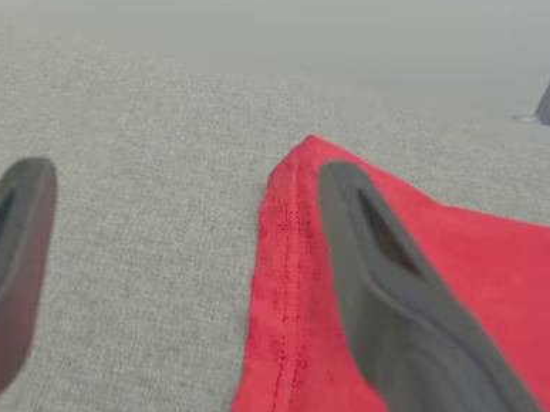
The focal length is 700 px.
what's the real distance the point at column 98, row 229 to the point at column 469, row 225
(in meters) About 0.157 meters.
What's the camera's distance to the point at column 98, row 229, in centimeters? About 27.1 centimeters.
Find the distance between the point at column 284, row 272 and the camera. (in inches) About 10.4 inches.
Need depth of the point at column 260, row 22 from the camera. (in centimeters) About 73.6 centimeters.
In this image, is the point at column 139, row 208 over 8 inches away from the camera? Yes.
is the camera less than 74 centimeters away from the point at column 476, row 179 Yes.
